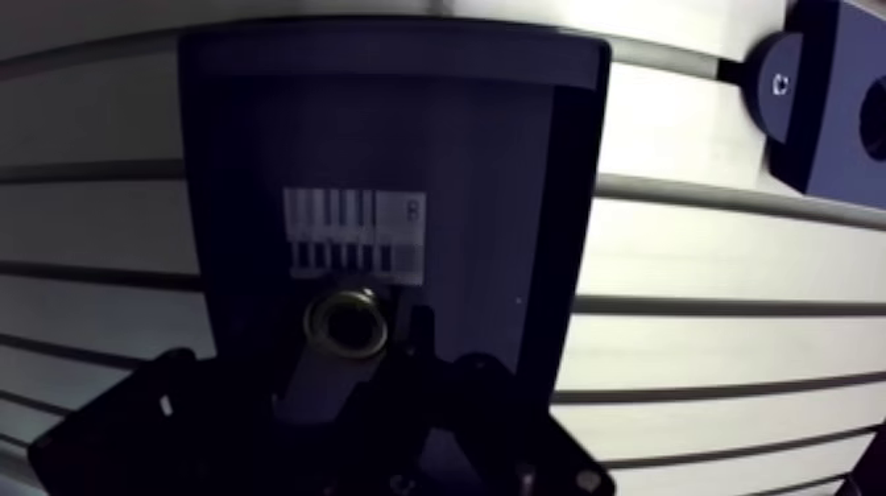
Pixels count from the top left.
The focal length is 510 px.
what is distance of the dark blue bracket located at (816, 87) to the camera 13.5 centimeters.
